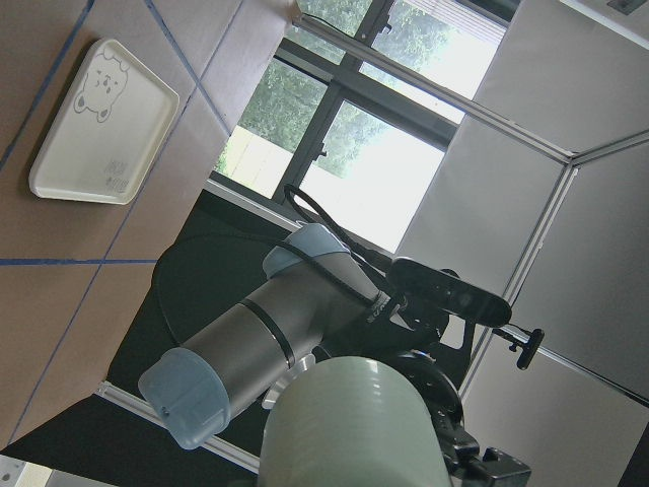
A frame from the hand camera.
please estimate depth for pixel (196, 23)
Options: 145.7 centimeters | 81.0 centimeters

81.0 centimeters

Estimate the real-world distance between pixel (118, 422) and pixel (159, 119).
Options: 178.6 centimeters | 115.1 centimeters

115.1 centimeters

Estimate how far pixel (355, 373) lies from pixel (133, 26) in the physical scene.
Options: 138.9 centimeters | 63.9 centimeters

63.9 centimeters

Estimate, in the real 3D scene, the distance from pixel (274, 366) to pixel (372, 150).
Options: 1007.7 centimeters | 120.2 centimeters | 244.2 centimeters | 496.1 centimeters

244.2 centimeters

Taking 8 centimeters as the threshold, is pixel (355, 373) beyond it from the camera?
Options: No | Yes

Yes

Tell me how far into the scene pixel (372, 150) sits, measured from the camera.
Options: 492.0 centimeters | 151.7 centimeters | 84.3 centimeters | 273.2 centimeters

273.2 centimeters

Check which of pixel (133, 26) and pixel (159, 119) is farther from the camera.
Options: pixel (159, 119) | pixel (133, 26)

pixel (159, 119)

